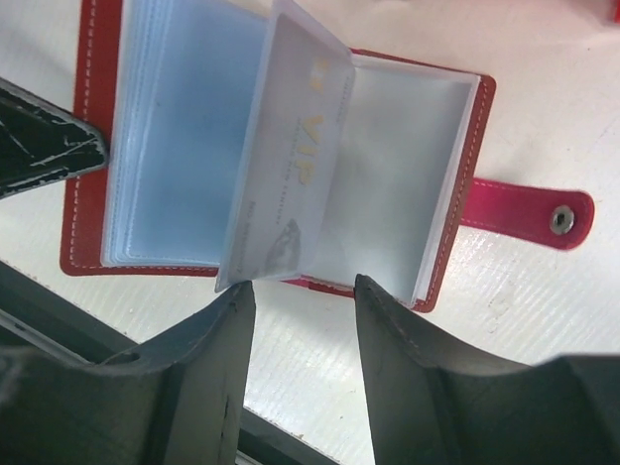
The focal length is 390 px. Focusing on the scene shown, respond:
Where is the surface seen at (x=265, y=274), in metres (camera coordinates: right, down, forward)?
(-0.017, 0.016, 0.145)

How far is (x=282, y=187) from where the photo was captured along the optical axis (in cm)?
13.6

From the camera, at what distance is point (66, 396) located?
0.127 ft

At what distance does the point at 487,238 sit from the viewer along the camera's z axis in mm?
171

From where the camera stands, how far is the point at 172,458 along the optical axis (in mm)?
65

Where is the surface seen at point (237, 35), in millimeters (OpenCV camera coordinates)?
(-24, -66, 130)

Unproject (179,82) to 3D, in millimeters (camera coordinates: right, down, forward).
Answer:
(-42, -48, 124)

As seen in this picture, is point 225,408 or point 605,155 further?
point 605,155

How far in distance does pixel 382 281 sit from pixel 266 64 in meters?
0.10

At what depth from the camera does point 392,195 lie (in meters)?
0.17

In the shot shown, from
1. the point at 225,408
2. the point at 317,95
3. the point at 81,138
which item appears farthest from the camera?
the point at 317,95

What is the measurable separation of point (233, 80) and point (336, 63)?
4.0 cm

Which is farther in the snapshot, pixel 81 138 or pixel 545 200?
pixel 545 200

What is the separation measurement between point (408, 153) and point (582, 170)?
7.6cm

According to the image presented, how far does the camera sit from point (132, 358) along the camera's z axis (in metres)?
0.07

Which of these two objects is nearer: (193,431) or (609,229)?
(193,431)

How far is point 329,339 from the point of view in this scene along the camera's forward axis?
0.18m

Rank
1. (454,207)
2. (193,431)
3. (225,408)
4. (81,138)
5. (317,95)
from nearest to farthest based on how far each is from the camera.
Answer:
(193,431) → (225,408) → (81,138) → (317,95) → (454,207)

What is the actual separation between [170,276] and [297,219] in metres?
0.07

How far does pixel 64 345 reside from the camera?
192 mm

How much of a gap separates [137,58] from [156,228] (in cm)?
5.4

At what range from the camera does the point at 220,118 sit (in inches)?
5.30

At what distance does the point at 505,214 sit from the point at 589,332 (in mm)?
79
